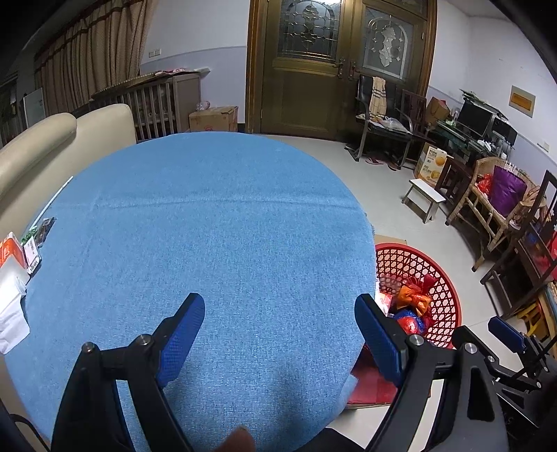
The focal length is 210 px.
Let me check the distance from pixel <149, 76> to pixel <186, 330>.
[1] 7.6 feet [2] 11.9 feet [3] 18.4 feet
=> [1]
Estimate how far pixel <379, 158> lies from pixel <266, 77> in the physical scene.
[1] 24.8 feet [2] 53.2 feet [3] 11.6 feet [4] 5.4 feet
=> [4]
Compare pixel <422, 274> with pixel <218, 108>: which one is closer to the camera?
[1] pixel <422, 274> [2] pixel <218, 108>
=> [1]
